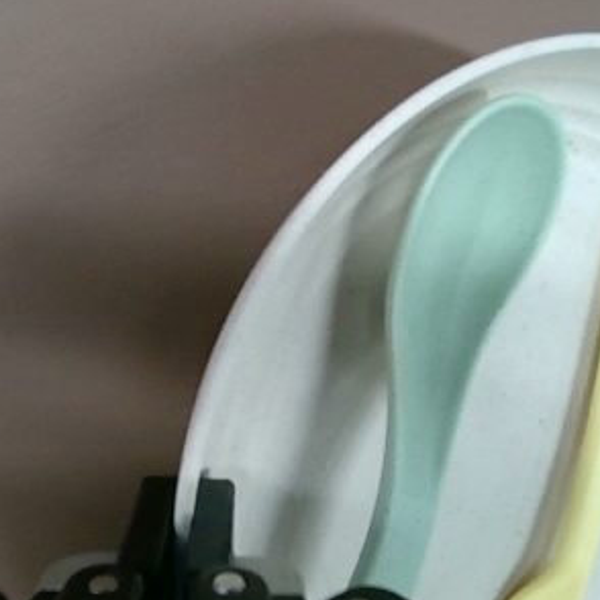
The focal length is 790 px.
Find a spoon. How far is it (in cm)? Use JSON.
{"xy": [484, 203], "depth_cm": 15.9}
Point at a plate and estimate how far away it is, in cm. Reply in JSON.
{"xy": [290, 417], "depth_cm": 16.1}
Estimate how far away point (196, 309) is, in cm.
21.7
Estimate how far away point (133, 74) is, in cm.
20.4
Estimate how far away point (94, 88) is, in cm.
20.2
